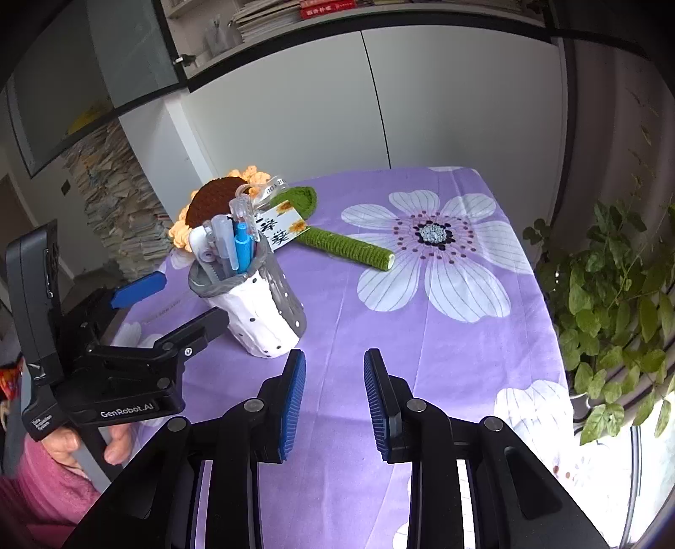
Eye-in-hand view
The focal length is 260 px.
<question>In terms of distance from the camera, does point x=519, y=422 exceed point x=498, y=382?</question>
<answer>no</answer>
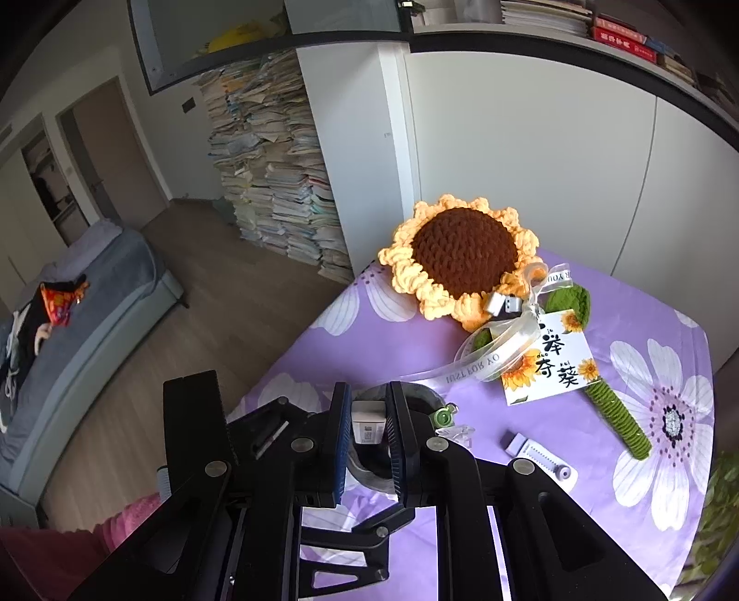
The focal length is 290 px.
<question>In terms of distance from the camera, does point x=153, y=354 exceed point x=389, y=355?</question>
<answer>yes</answer>
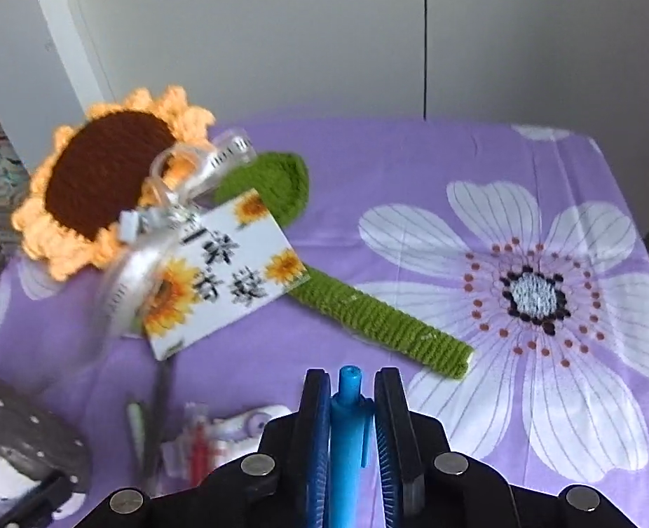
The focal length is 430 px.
<question>In terms of distance from the camera, does point x=633, y=85 exceed point x=60, y=313?</question>
<answer>yes</answer>
